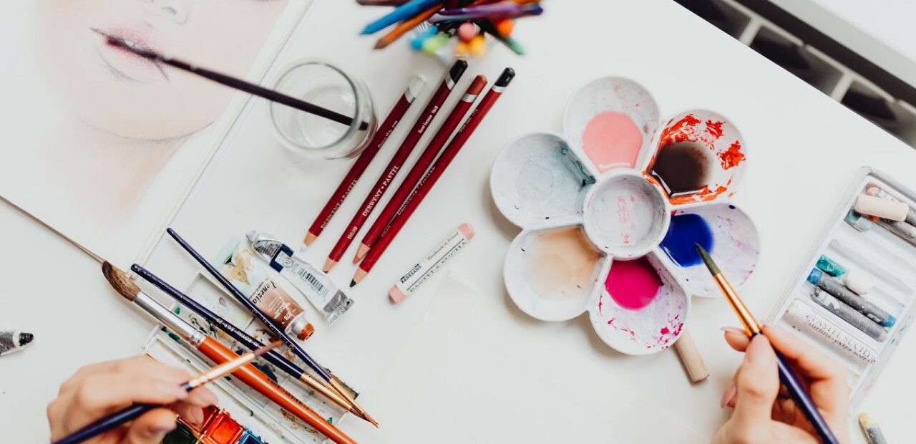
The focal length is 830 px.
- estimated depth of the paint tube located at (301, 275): 552 millimeters.
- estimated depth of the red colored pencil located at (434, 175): 543 millimeters.
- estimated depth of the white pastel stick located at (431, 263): 549 millimeters.
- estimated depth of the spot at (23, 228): 553 millimeters.
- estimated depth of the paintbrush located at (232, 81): 435 millimeters.
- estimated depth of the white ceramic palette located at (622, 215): 540 millimeters.
